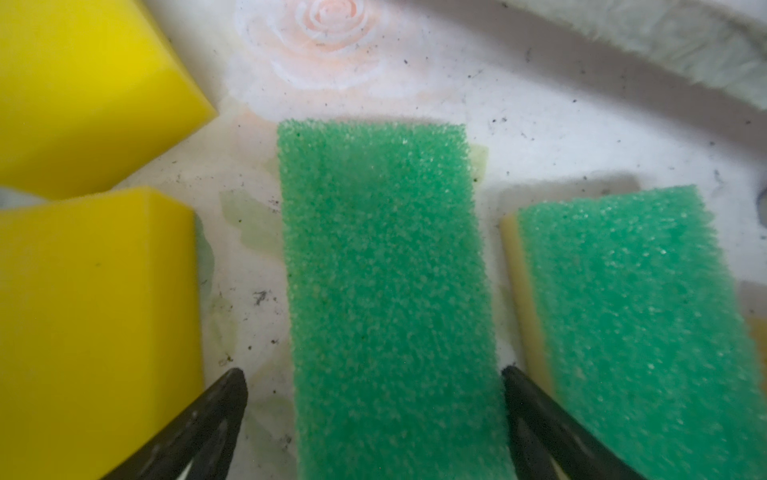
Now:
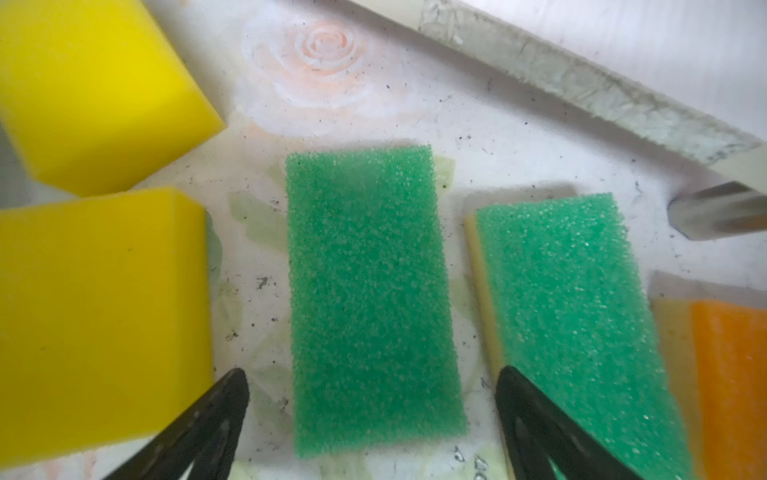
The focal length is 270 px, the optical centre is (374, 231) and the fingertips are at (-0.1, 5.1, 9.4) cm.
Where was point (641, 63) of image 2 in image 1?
out of view
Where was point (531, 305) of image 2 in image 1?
[591, 331]
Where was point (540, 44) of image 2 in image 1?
out of view
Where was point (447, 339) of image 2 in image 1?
[491, 368]
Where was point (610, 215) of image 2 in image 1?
[694, 214]
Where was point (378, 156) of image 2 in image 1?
[402, 133]
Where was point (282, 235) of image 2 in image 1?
[281, 239]
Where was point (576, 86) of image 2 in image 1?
[674, 39]
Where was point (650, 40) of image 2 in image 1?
out of view
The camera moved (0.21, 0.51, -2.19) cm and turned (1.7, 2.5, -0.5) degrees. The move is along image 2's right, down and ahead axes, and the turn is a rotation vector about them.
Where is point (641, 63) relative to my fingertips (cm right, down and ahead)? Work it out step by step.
Match in image 1: out of view, so can't triangulate
Depth by eye ≈ 8.8 cm
Right of the camera ≈ 8.8 cm
Down from the camera ≈ -5.1 cm
Offset = (right, down, depth) − fingertips = (8.8, -5.1, 8.8) − (-0.1, 5.1, 9.4) = (8.9, -10.2, -0.6) cm
Would closing now pinch that exact spot? no
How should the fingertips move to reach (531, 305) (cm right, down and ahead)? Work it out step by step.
Match in image 1: (591, 331)
Lens distortion: small
Corrected for the turn = (591, 331) rotated by (-1.7, -2.5, 0.5) degrees = (574, 339)
Disparity in x = 574 − 531 = 43 px
Pixels from centre = 574 − 374 = 200 px
Depth = (focal length × move right − pixels from centre × move ahead) / disparity = (270 × 0.21 − 200 × (-2.19)) / 43 = (56.7 − (-438)) / 43 = 494.7 / 43 = 11.5 cm
Right of the camera ≈ 6.7 cm
Down from the camera ≈ 3.0 cm
Offset = (right, down, depth) − fingertips = (6.7, 3.0, 11.5) − (-0.1, 5.1, 9.4) = (6.8, -2.1, 2.1) cm
Would closing now pinch that exact spot? no
